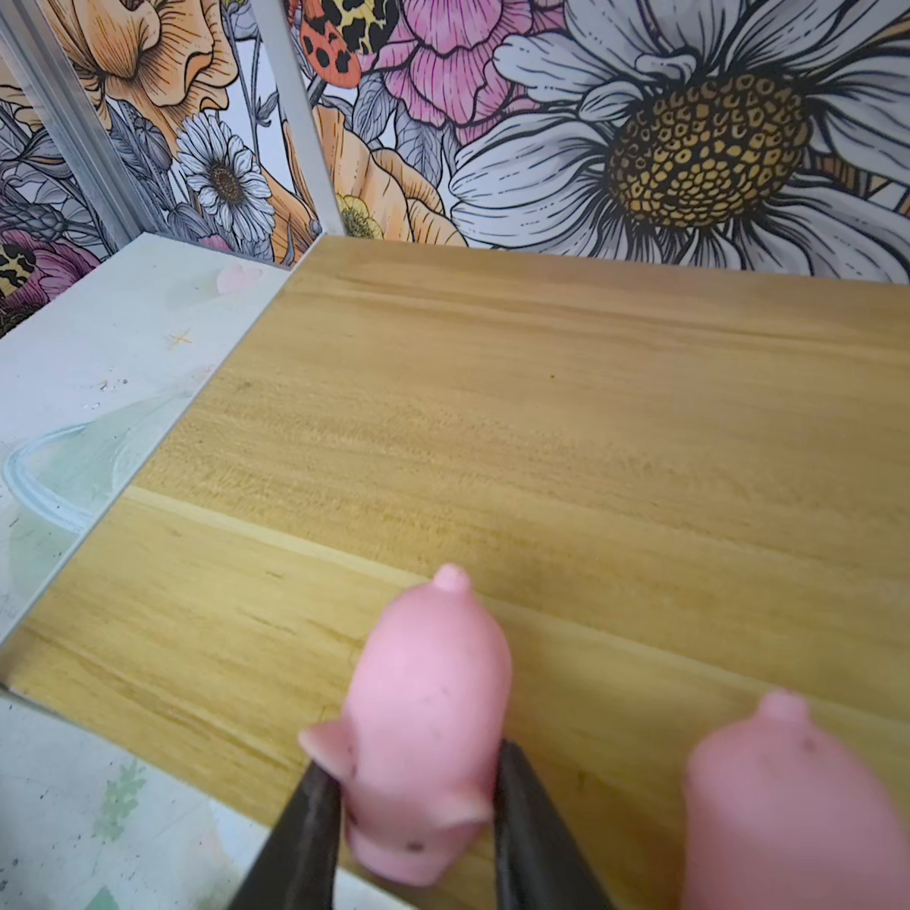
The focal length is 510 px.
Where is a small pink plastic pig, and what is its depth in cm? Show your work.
Pixel: (412, 741)
Edges: (352, 676), (495, 775)
Size in the image = sqrt((495 - 352)**2 + (775 - 676)**2) = 174 px
Physical size ~ 2.8 cm
Distance from the camera = focal length * physical size / size in the image = 510 * 2.8 / 174 = 8.2 cm
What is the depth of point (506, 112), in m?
0.336
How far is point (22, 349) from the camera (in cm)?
51.6
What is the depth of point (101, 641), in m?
0.134
